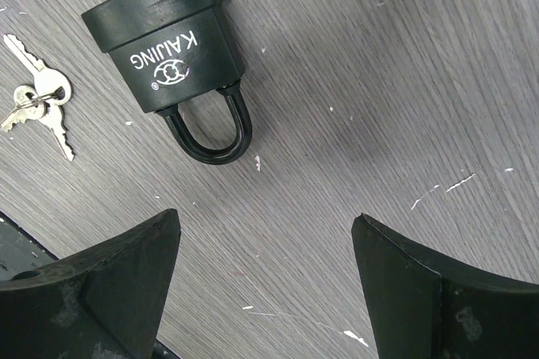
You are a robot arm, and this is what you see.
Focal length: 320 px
Input: From the camera's viewpoint, on which side of the small silver key at pixel (19, 115) is the black padlock not located: left or right? Return JSON.
Output: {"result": "left"}
Input: To look directly at the small silver key at pixel (19, 115), should a person facing the camera head-on turn left or right? Return JSON.
Output: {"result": "right"}
Input: Would a person facing the camera need to reach to their right to get the black padlock? Return JSON.
Output: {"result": "yes"}
Input: If the photo is revealed on screen with an upward wipe, which of the black padlock or the small silver key at pixel (19, 115) shows up first? Return JSON.
Output: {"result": "the small silver key"}
